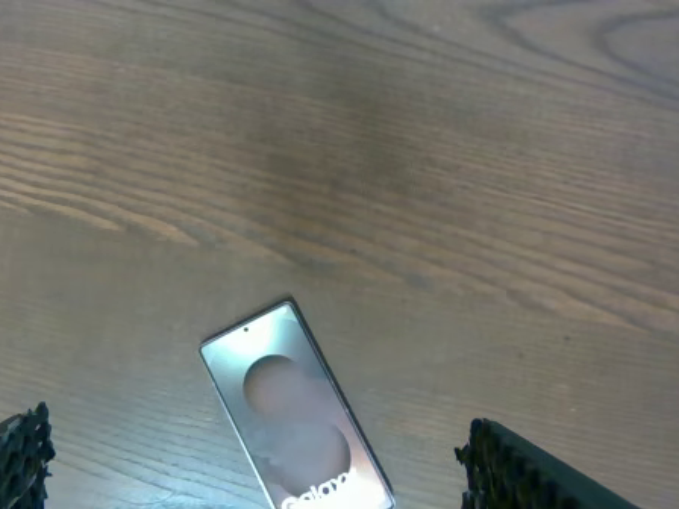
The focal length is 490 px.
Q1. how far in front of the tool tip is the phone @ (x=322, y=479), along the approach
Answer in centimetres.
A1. The phone @ (x=322, y=479) is 17.8 cm ahead.

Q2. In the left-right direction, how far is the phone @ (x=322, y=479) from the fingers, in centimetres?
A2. It comes to 3.9 cm right.

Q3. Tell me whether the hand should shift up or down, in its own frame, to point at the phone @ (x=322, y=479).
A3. Move down.

